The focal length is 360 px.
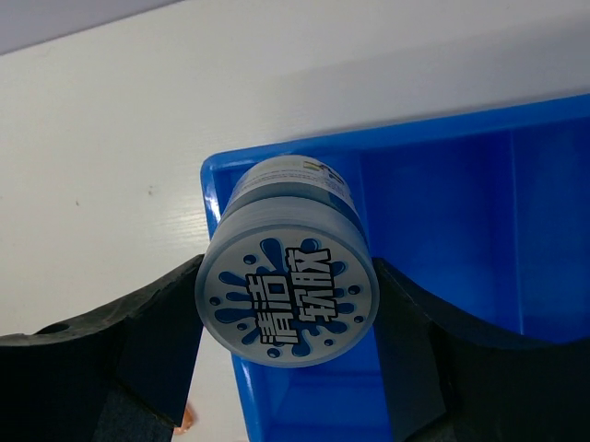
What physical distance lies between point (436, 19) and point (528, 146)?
108 mm

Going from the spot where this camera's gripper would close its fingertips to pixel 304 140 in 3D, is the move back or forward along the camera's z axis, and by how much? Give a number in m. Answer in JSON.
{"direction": "forward", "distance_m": 0.049}

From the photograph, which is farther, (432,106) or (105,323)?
(432,106)

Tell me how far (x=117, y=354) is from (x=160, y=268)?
0.891 ft

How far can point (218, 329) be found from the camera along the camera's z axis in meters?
0.130

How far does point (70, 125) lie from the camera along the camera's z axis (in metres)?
0.328

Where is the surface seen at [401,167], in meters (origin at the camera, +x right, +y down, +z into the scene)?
(0.071, -0.037, 0.261)

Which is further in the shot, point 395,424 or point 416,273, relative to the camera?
point 416,273

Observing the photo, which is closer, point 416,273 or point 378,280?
point 378,280

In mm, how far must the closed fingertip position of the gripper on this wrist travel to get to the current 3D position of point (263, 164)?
46

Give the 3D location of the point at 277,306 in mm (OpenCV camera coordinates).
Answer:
(-9, 30, 125)

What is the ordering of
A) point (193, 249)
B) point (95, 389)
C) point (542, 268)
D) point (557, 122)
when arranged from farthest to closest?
point (193, 249) → point (542, 268) → point (557, 122) → point (95, 389)

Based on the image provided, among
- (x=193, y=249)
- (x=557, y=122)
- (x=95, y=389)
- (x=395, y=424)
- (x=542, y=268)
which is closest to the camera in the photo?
(x=95, y=389)

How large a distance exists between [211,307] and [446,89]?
8.65 inches

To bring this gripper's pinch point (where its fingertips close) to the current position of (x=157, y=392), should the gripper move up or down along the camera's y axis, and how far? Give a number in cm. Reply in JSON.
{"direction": "down", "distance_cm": 2.7}

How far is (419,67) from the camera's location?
0.254m

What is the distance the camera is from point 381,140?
18.6cm

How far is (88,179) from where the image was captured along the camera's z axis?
333mm

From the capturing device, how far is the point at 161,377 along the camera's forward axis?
9.7 cm

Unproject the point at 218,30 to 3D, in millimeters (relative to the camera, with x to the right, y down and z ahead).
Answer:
(-67, -149, 284)

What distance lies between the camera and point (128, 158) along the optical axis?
12.58 inches

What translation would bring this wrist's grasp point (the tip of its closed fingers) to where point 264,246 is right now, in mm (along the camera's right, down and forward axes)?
(-7, -10, -34)

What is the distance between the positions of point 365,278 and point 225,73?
0.232m

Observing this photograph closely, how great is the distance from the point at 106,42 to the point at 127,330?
317mm

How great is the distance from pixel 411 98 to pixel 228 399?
11.98 inches

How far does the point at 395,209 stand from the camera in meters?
0.267

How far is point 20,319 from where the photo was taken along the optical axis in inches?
14.94
